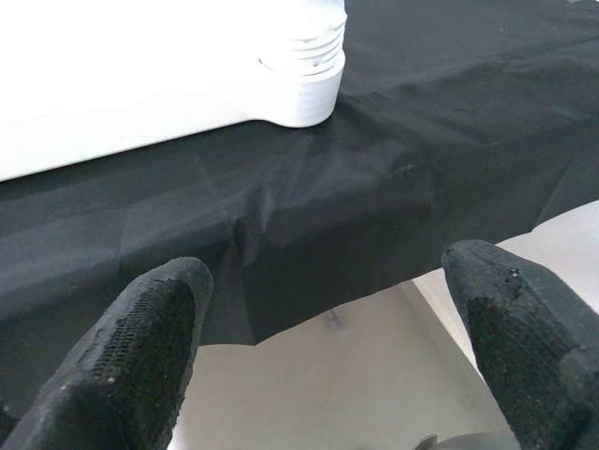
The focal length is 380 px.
[INFO] camera depth of the corner socket @ (299,61): 21.4 cm
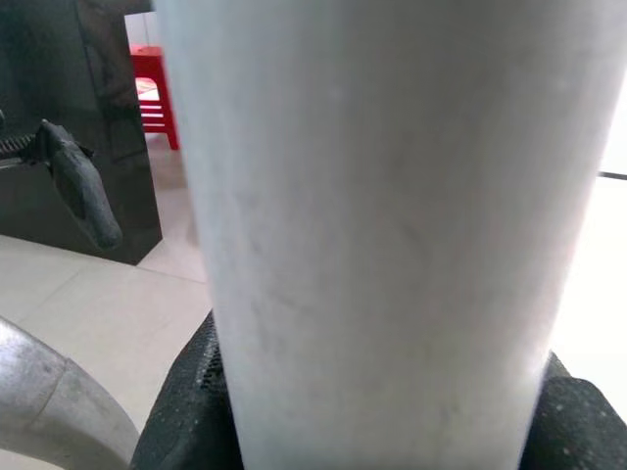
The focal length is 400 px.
[INFO] camera depth of point (481,253): 4.5 cm
